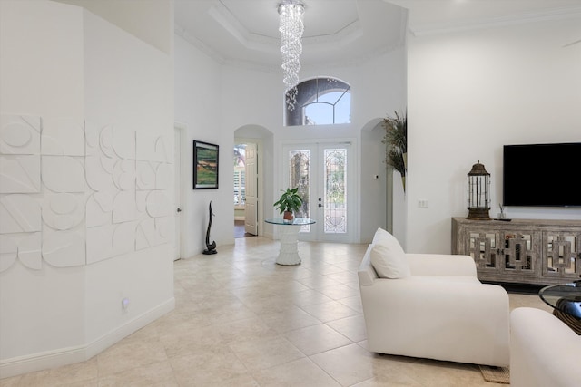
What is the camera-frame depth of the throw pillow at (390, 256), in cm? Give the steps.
Edges: (379, 228), (393, 279)
Physical size parallel to the image plane ≈ 39.2 cm
Size in pixels = √((393 - 379)² + (279 - 228)²) = 53 px
Focal length ≈ 350 px
Distance from the camera = focal length × physical size / size in pixels = 350 × 39.2 / 53 = 258.9 cm
